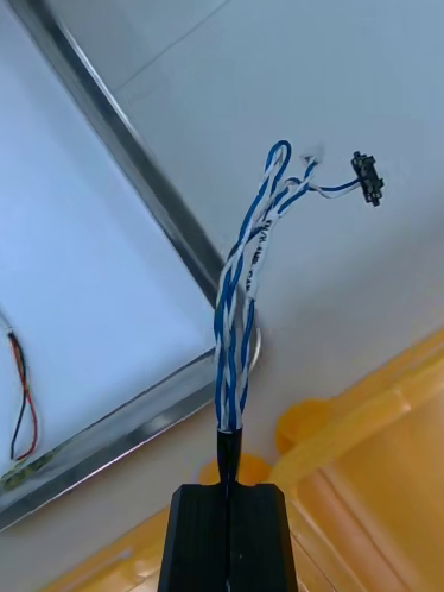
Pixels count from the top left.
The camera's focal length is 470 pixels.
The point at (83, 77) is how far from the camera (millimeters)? 280 mm.
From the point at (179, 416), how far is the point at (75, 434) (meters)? 0.084 m.
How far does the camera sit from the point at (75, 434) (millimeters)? 324 mm.
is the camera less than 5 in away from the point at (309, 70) No.
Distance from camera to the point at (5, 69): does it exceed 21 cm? Yes.
